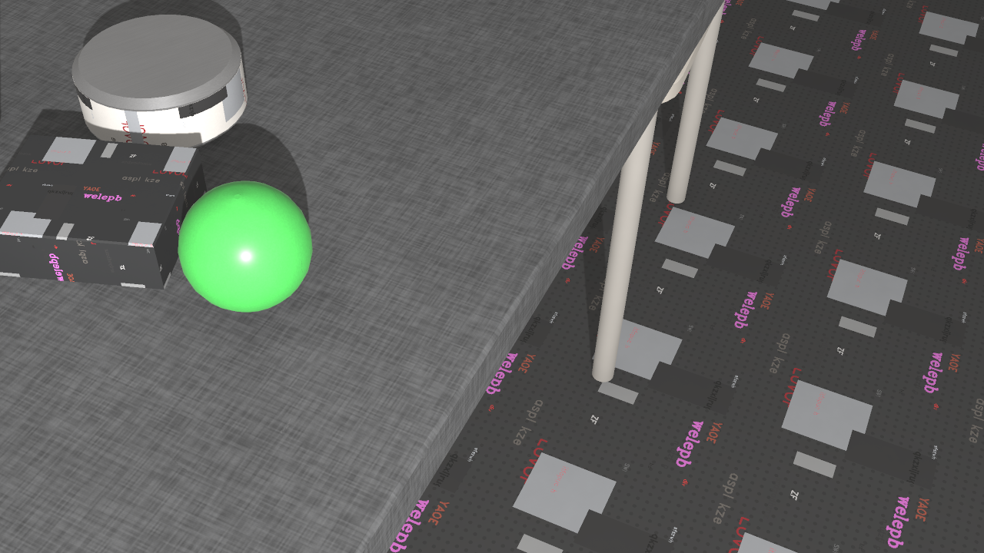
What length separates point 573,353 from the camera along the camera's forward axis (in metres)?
1.452

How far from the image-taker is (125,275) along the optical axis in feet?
1.616

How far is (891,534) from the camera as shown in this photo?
1270 millimetres

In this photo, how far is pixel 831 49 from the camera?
6.529 ft

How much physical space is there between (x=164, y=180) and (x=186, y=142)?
57 millimetres

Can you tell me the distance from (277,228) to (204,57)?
0.511 ft

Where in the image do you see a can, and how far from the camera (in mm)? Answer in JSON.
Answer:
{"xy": [161, 81], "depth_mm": 552}

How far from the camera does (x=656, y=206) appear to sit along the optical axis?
5.473 ft

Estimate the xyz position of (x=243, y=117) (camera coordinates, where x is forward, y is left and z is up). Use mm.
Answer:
(591, 133, 85)

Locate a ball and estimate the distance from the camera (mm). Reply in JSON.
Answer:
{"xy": [244, 246], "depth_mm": 451}

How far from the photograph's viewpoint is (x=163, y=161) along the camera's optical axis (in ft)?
1.703

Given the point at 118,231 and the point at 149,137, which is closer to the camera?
the point at 118,231

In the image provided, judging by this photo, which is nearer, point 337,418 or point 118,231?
point 337,418

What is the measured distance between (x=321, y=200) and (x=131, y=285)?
0.330ft

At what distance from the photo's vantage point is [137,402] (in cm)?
45.2

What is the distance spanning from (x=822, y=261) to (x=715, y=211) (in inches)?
6.85

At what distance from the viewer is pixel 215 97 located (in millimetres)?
557

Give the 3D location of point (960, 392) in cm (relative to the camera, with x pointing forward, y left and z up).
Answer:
(142.5, -60.4, -14.9)

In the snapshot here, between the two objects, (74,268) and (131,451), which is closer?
(131,451)
